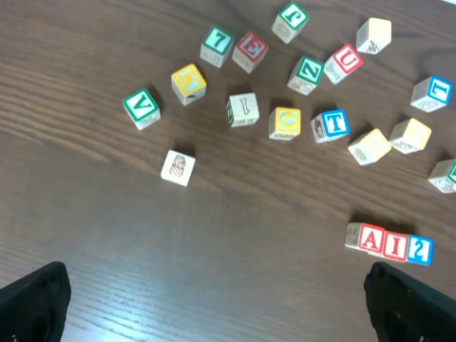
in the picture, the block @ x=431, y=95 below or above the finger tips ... Above.
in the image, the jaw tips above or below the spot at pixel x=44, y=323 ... Above.
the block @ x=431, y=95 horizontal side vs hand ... Right.
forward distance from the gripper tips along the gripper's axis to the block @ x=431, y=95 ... 31.3 centimetres.
